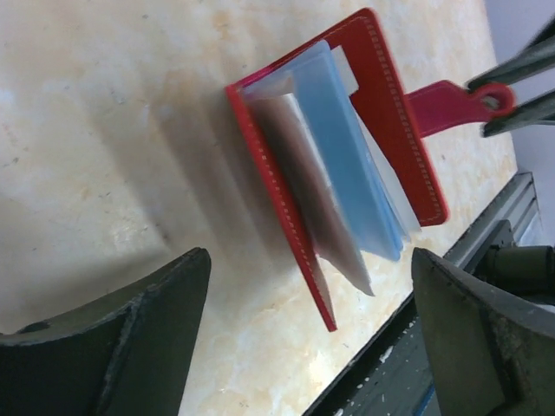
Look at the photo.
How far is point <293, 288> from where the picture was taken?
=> I'd estimate 20.7 centimeters.
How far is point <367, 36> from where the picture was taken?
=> I'd estimate 15.8 centimeters.
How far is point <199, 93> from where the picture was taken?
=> I'd estimate 17.8 centimeters.
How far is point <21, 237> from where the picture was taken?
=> I'd estimate 12.7 centimeters.
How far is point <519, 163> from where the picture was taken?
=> I'd estimate 62.7 centimeters.
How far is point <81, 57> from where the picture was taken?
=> I'd estimate 14.5 centimeters.
